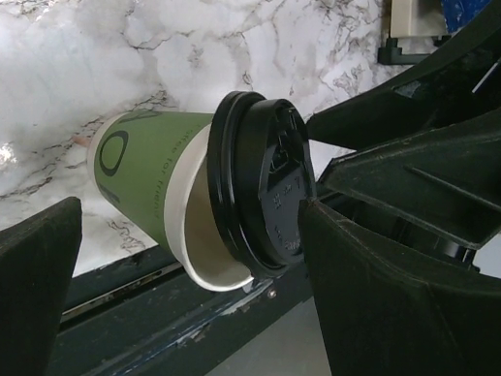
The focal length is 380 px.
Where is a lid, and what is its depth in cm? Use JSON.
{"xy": [260, 170], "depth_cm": 14.9}
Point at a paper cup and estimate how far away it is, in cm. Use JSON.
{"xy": [146, 155], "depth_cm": 18.1}
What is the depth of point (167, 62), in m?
0.266
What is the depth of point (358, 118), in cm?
20.8
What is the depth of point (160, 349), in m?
0.321
